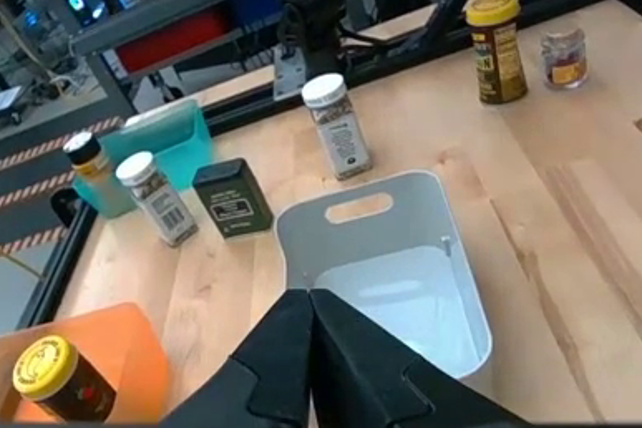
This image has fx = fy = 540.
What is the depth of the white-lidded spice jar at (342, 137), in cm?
58.1
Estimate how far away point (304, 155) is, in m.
0.671
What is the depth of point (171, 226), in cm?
62.0
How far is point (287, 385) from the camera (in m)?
0.068
